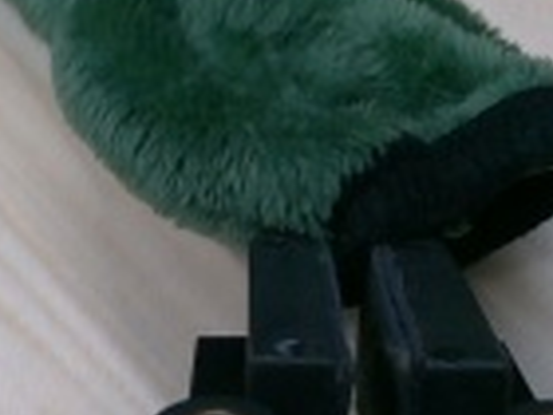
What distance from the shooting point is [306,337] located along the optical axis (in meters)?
0.076

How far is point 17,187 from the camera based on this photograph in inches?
5.97

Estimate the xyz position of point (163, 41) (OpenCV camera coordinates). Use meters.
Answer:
(-0.015, -0.022, 0.116)

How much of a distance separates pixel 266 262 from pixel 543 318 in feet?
0.194

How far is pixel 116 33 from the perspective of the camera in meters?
0.118

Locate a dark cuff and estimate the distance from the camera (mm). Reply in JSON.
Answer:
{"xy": [487, 175], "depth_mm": 94}

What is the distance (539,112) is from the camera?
0.095m

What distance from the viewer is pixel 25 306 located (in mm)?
139

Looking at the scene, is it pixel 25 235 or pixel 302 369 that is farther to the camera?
pixel 25 235

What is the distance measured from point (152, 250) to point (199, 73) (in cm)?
4.2

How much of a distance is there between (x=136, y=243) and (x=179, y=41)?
4.0 cm

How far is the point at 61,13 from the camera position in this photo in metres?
0.129

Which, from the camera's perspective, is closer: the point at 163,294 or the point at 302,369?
the point at 302,369

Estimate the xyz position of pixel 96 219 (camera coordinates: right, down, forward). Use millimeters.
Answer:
(-31, 2, 146)

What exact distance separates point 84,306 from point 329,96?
0.059 meters

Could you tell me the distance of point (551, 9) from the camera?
0.524 feet

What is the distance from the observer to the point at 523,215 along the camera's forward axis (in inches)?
4.72
